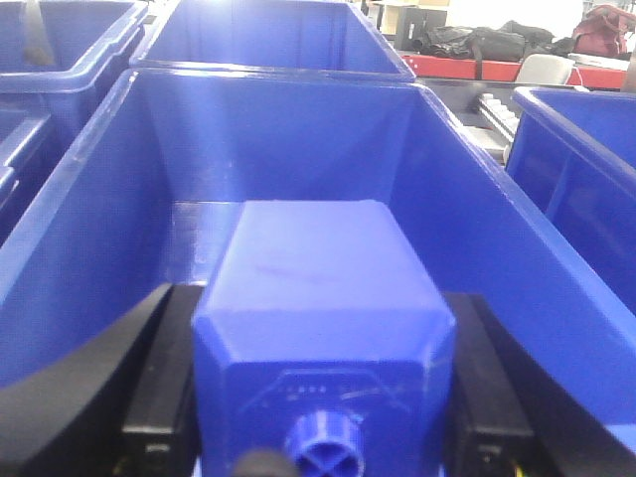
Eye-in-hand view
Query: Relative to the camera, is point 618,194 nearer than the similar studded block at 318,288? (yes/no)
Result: No.
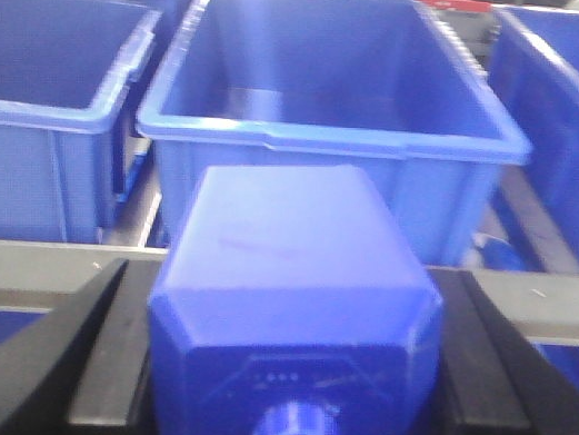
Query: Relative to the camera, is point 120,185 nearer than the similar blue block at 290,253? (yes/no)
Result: No.
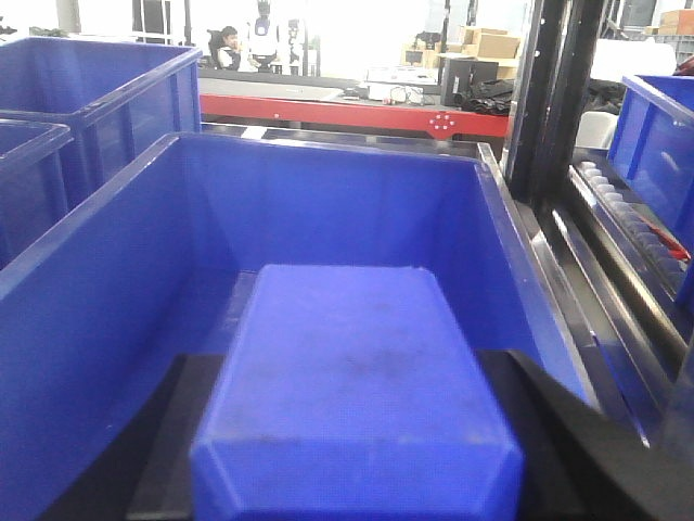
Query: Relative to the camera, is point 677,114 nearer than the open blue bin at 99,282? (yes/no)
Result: No.
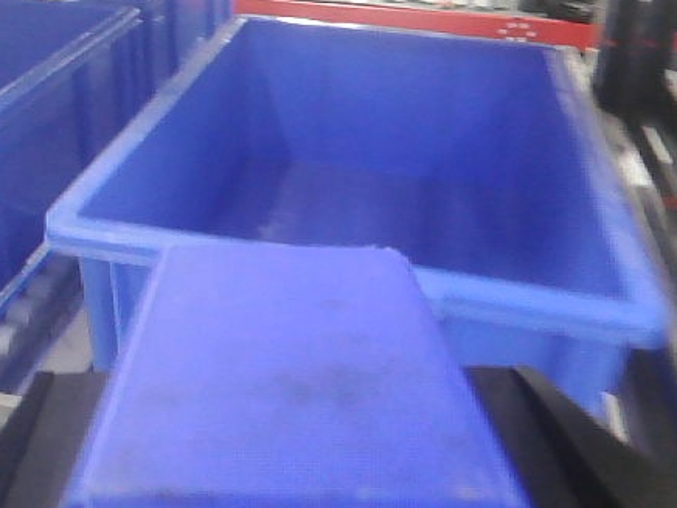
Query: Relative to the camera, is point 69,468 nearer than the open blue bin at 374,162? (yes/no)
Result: Yes.
